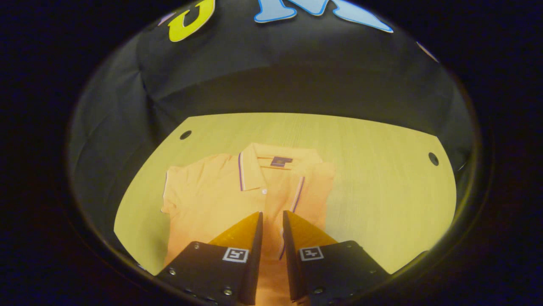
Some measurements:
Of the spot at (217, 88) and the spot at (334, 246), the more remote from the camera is the spot at (217, 88).
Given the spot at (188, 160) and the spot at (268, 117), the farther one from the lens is the spot at (268, 117).
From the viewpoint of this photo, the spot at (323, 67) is 259 mm away.
